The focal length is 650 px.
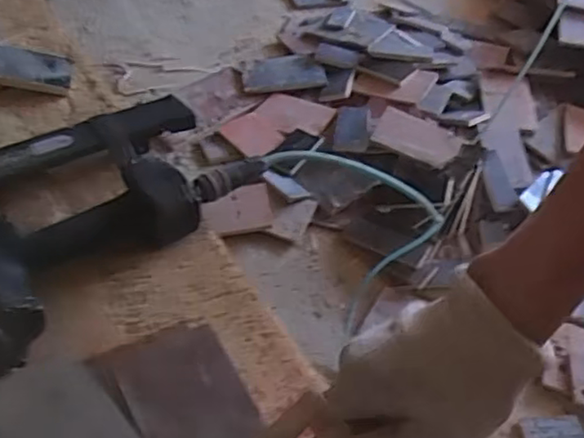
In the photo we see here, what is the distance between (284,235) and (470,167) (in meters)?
0.457

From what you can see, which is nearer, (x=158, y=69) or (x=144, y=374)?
(x=144, y=374)

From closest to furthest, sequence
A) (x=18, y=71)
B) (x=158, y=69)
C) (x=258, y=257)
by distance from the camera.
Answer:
(x=18, y=71)
(x=258, y=257)
(x=158, y=69)

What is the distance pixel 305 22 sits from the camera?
2.066 metres

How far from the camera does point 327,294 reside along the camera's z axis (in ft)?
4.461

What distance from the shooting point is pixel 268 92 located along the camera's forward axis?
1.793m

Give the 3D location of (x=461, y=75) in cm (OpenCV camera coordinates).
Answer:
(47.7, -40.5, 185.1)

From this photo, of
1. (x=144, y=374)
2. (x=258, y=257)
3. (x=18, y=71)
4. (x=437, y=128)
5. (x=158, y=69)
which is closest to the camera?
(x=144, y=374)

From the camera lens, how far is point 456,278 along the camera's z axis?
1.199 ft

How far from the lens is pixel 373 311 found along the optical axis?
1.328 meters

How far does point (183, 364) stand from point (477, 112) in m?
1.420

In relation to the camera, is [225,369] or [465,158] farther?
[465,158]

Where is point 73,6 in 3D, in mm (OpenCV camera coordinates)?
(-675, -656, 1975)

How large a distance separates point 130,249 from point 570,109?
1.504 metres

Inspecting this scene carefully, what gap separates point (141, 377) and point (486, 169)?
1226 millimetres

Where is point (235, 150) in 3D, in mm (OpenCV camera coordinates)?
(-138, -167, 1581)

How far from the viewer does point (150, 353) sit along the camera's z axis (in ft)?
1.555

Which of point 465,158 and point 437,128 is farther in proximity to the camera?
point 437,128

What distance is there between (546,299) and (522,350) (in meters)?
0.031

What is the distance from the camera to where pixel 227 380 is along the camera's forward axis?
465mm

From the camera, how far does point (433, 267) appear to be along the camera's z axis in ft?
4.604

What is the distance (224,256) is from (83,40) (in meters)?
1.505

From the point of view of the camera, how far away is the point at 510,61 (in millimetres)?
1915
